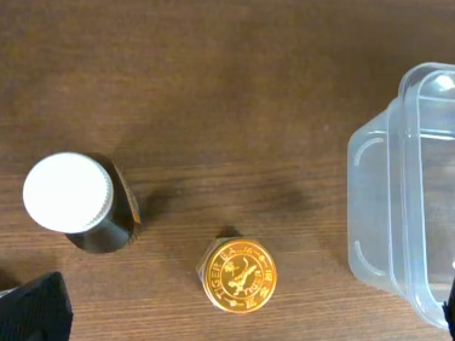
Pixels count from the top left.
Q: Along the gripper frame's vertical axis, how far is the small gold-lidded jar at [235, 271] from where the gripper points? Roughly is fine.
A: Move the gripper 8 centimeters down.
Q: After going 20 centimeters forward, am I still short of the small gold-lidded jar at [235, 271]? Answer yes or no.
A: No
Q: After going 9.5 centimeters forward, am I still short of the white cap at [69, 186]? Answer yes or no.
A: No
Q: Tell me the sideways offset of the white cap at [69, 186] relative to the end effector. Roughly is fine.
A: 7 centimeters left, more or less.
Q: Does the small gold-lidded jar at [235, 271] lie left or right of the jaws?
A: That's left.
